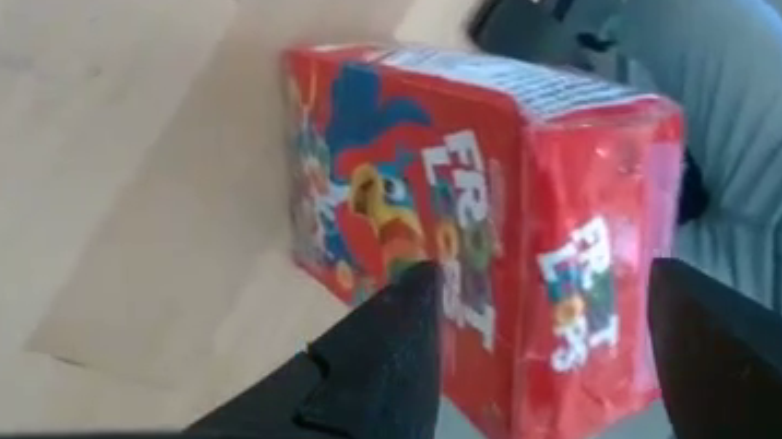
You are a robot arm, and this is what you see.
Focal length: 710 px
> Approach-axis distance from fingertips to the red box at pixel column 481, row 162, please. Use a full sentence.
Only counting the approach direction, the red box is forward of the fingertip plane by 0.043 meters.
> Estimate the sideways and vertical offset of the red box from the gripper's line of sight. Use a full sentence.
In its own frame, the gripper should go toward the red box by 0.009 meters left and 0.004 meters up.
